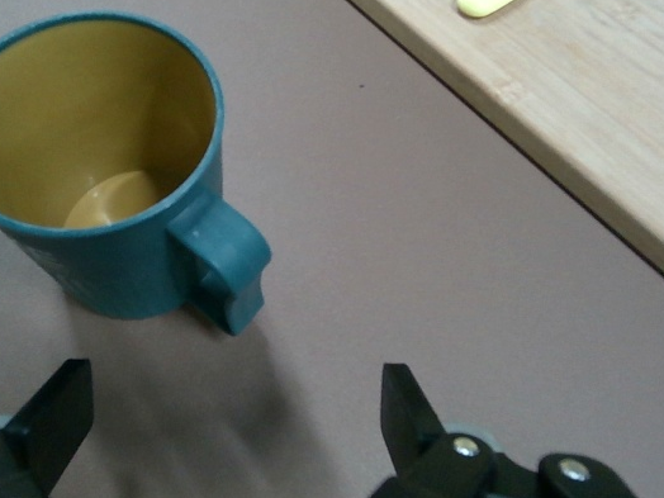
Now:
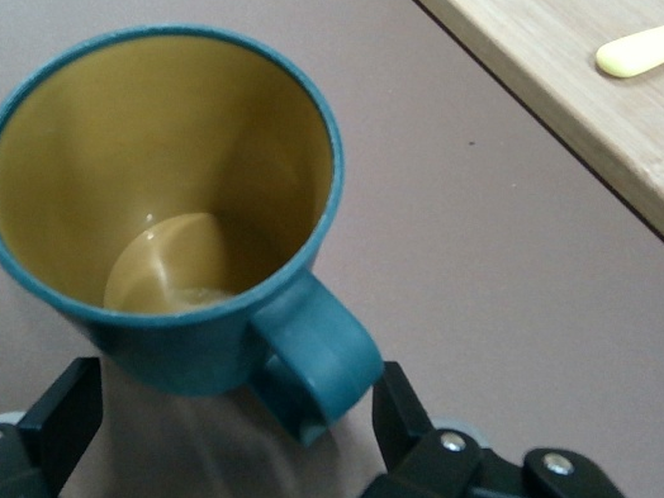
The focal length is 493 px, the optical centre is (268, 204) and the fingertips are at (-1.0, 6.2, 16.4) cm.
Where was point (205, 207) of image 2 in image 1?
[137, 165]
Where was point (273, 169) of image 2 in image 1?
[184, 124]
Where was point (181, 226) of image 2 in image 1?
[120, 183]
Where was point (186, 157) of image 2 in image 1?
[113, 123]
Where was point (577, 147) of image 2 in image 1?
[447, 80]
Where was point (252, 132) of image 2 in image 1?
[161, 97]
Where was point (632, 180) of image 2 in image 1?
[488, 102]
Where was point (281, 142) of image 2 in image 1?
[186, 100]
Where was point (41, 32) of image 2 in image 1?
out of view
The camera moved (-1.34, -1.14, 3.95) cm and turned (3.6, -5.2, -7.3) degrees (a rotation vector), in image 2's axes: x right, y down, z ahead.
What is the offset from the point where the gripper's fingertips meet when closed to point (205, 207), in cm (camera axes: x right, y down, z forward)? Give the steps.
Same point in image 1: (137, 165)
Lens distortion: small
With the camera's turn undone = (137, 165) rotated by (-3.6, 5.2, 7.3) degrees = (188, 183)
Disparity in y = 183 - 207 = -24 px
Pixels from centre = 183 - 204 = -21 px
Depth = (focal length * move down - pixels from centre * move ahead) / disparity = (493 * (-1.14) - (-21) * 3.95) / (-24) = (-562.02 - (-82.95)) / (-24) = -479.07 / (-24) = 20.0 cm
Right of the camera = (x - centre x) * depth / focal length = (205 - 268) * 20.0 / 493 = -2.6 cm
Down from the camera = (y - centre y) * depth / focal length = (207 - 204) * 20.0 / 493 = 0.1 cm
Offset = (right, down, depth) - fingertips = (-2.6, 0.1, 20.0) - (-1.0, 6.2, 16.4) = (-1.6, -6.1, 3.6) cm
Between the fingers? no
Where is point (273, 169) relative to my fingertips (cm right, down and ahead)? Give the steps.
Same point in image 1: (184, 124)
Lens distortion: small
With the camera's turn undone = (184, 124) rotated by (-3.6, 5.2, 7.3) degrees = (239, 149)
Disparity in x = 239 - 273 = -34 px
Pixels from centre = 239 - 268 = -29 px
Depth = (focal length * move right - pixels from centre * move ahead) / disparity = (493 * (-1.34) - (-29) * 3.95) / (-34) = (-660.62 - (-114.55)) / (-34) = -546.07 / (-34) = 16.1 cm
Right of the camera = (x - centre x) * depth / focal length = (273 - 268) * 16.1 / 493 = 0.2 cm
Down from the camera = (y - centre y) * depth / focal length = (169 - 204) * 16.1 / 493 = -1.1 cm
Offset = (right, down, depth) - fingertips = (0.2, -1.1, 16.1) - (-1.0, 6.2, 16.4) = (1.2, -7.3, -0.3) cm
Between the fingers? no
